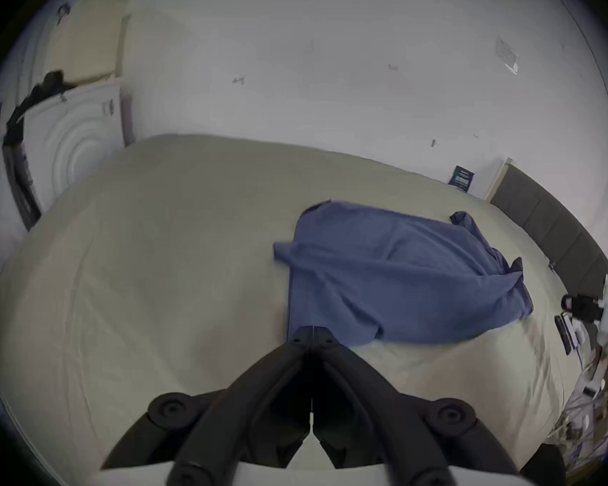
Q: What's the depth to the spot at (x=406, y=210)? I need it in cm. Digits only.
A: 50.1
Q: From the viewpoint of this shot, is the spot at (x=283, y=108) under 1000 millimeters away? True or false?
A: true
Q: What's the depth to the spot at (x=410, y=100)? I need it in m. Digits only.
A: 0.696
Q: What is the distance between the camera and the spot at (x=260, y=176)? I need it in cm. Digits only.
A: 49.0
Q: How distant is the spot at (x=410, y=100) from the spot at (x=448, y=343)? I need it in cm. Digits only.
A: 98.8
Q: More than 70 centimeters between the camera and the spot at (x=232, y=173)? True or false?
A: false
